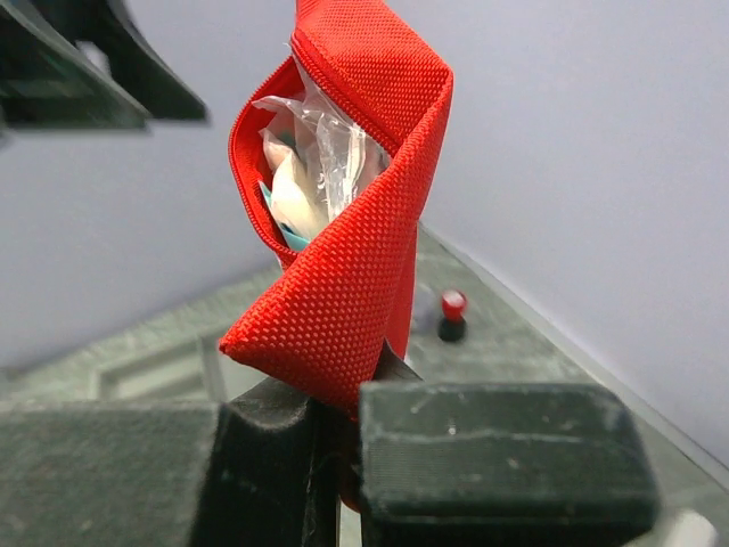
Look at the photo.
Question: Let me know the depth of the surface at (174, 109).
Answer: ~31.6 cm

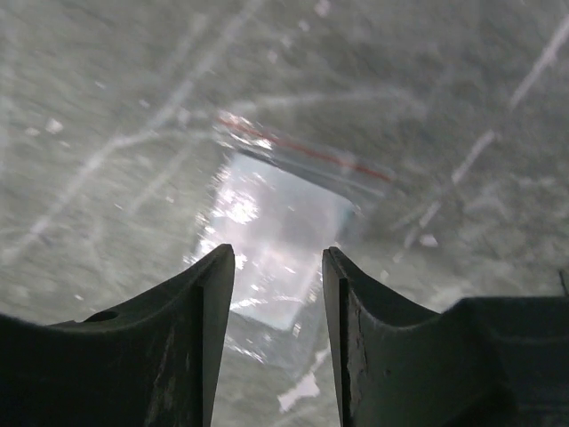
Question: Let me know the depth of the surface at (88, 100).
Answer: ~17.2 cm

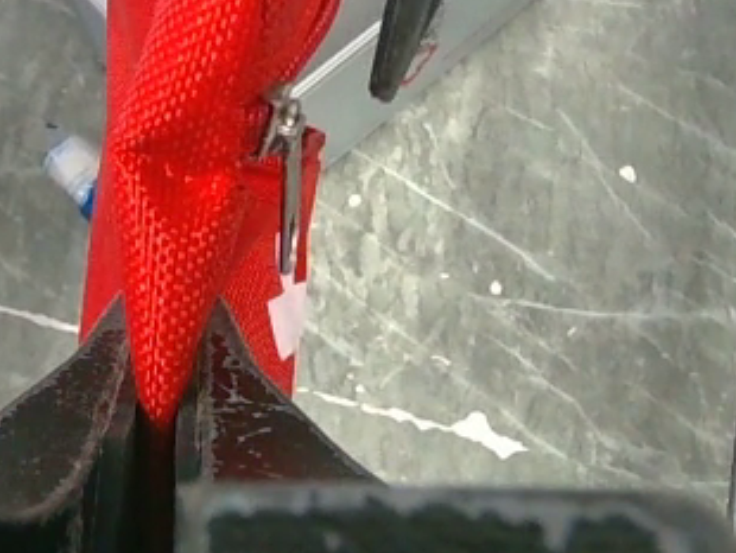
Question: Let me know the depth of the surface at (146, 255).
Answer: ~9.9 cm

